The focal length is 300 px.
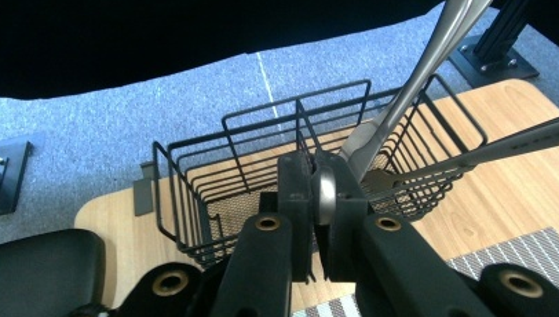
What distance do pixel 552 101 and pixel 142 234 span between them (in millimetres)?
1524

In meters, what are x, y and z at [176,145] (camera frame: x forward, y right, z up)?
(0.217, -0.074, 0.010)

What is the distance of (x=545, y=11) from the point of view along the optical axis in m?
1.047

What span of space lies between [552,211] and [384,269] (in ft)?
1.201

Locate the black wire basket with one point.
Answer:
(266,150)

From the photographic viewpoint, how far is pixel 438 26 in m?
0.210

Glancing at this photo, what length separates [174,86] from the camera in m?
1.338

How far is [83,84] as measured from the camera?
3.292ft

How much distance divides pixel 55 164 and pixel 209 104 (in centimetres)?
63.3

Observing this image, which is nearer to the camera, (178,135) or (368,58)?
(178,135)

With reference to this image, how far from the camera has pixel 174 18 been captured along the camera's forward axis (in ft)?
2.896

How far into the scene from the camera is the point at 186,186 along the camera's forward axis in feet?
0.831

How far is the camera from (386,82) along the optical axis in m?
1.306

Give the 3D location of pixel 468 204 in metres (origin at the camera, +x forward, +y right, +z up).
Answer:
(0.317, 0.203, -0.049)

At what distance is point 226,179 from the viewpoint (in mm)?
325

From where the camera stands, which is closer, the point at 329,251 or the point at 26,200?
the point at 329,251

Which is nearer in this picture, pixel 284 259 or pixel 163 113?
pixel 284 259

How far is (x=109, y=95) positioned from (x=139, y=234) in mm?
1229
